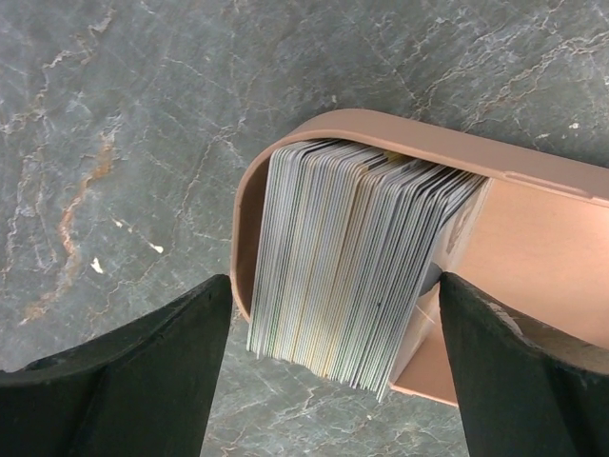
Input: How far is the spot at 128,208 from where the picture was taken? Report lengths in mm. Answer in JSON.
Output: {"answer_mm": 221}
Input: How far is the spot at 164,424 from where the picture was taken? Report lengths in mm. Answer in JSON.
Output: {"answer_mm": 93}
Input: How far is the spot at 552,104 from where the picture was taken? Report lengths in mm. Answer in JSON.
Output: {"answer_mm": 140}
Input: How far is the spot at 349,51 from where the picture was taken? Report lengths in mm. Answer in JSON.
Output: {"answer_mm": 153}
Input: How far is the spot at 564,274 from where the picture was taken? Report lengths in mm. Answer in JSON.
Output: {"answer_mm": 162}
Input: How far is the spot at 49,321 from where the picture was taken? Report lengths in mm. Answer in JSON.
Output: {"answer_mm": 289}
